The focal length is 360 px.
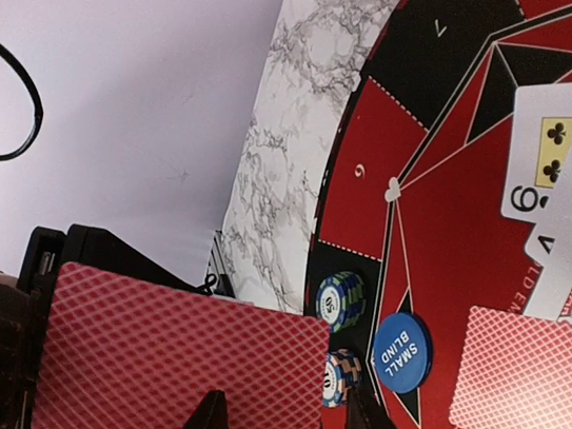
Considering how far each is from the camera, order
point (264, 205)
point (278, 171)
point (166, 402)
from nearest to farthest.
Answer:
point (166, 402)
point (278, 171)
point (264, 205)

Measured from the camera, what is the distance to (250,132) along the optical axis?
0.56 meters

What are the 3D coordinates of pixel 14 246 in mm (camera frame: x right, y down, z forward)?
(-538, 60, 580)

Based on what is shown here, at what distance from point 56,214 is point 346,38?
0.57 meters

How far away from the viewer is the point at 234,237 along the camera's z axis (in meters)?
0.56

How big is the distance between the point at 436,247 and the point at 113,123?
1.745 feet

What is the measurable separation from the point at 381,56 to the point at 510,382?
9.09 inches

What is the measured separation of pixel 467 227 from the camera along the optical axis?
16.9 cm

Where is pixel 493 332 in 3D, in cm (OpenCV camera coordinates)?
(9.6, 5.4, 14.3)

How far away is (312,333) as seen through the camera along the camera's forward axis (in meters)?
0.10

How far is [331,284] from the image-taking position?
0.823 ft

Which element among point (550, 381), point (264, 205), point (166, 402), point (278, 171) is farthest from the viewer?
point (264, 205)

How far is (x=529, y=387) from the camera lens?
0.390ft

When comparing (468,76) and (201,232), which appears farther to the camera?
(201,232)

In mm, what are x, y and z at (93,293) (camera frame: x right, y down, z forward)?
(-54, 22, 91)

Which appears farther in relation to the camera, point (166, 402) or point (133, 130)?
point (133, 130)

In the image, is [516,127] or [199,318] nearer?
[199,318]

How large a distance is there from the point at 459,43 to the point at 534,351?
0.548 feet

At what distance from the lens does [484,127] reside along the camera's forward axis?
16.3 cm

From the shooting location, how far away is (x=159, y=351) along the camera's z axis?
9.1 centimetres

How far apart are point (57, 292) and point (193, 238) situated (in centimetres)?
61.0

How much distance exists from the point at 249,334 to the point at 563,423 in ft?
0.43

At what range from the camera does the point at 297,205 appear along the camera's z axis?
365 mm
